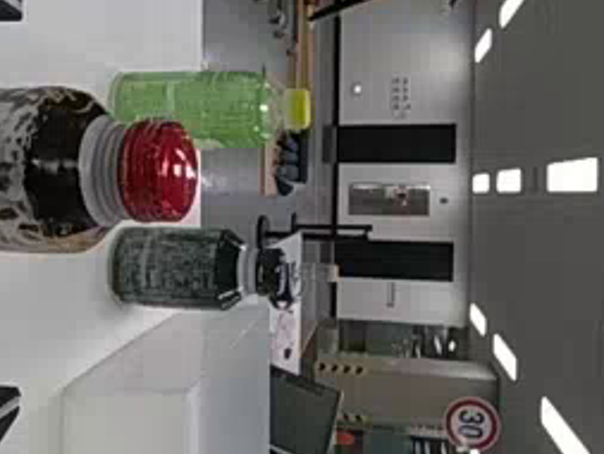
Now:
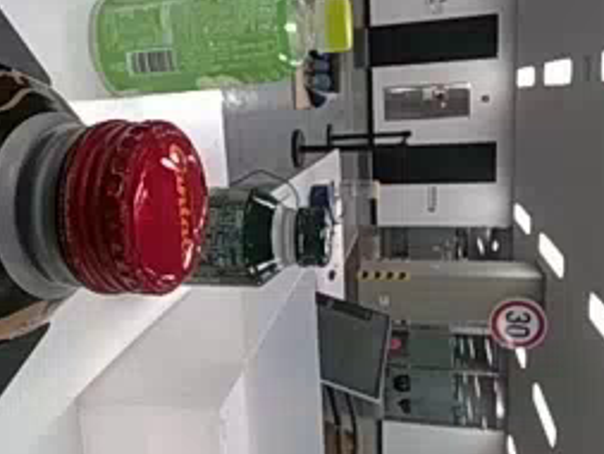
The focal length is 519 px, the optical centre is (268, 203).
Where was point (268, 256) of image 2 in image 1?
[233, 284]
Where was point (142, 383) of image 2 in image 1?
[120, 379]
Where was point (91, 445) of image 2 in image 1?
[71, 431]
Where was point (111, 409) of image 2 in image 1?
[93, 397]
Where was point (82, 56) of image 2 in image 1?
hidden
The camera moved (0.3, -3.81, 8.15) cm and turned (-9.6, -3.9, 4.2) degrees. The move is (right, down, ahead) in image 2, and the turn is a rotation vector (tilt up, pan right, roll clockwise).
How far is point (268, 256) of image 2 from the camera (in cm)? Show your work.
Same point in image 1: (233, 284)
Lens distortion: small
Corrected for the turn = (233, 284) rotated by (9.6, 3.9, -4.2) degrees = (271, 197)
Shift in y = 197 − 256 = -59 px
Pixels from centre = 197 − 203 = -6 px
Depth = (focal length × move down − pixels from centre × move ahead) / shift = (519 × (-3.81) − (-6) × 8.15) / (-59) = (-1977.39 − (-48.9)) / (-59) = -1928.49 / (-59) = 32.7 cm
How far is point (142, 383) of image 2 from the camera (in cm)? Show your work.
Same point in image 1: (120, 379)
Lens distortion: small
Corrected for the turn = (120, 379) rotated by (9.6, 3.9, -4.2) degrees = (172, 293)
Shift in y = 293 − 383 = -90 px
Pixels from centre = 293 − 203 = 90 px
Depth = (focal length × move down − pixels from centre × move ahead) / shift = (519 × (-3.81) − 90 × 8.15) / (-90) = (-1977.39 − 733.5) / (-90) = -2710.89 / (-90) = 30.1 cm
